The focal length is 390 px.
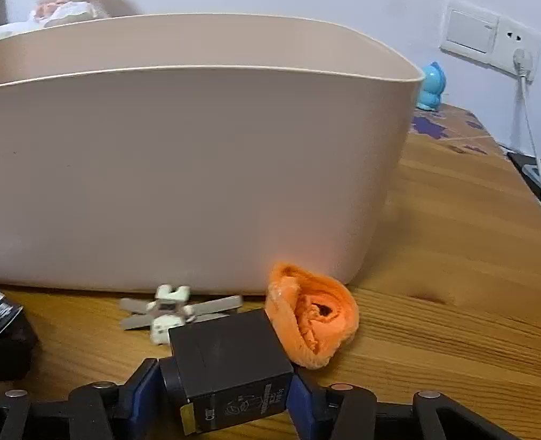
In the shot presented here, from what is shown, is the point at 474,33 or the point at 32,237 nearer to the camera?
the point at 32,237

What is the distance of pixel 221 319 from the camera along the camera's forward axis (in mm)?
135

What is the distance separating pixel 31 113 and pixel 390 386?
18.5cm

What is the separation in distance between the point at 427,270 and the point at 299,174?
0.133 meters

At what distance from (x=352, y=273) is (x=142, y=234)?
103 mm

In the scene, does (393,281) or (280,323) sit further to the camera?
(393,281)

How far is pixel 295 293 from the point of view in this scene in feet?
0.517

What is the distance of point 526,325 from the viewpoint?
204 millimetres

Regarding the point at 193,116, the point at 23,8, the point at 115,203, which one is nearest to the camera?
the point at 193,116

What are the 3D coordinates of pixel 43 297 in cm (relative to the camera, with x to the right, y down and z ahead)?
(-12.0, 3.9, 18.6)

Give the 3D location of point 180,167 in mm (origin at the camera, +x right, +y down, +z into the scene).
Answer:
(-32, -19, 141)

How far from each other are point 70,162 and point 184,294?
0.251 ft

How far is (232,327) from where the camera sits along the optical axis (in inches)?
5.17

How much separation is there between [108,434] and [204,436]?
0.272 feet

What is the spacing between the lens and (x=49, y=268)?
17.1 cm

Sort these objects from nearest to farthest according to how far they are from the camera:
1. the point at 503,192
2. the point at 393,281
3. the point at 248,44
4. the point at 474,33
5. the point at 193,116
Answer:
the point at 193,116 < the point at 393,281 < the point at 248,44 < the point at 503,192 < the point at 474,33

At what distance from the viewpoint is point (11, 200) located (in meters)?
0.143

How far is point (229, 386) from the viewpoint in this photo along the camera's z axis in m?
0.111

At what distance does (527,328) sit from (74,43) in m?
0.388

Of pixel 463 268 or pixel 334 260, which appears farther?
pixel 463 268

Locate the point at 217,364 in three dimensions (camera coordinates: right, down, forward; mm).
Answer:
(-16, 45, 118)

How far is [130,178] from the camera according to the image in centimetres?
14.2

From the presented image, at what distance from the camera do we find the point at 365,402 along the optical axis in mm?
87
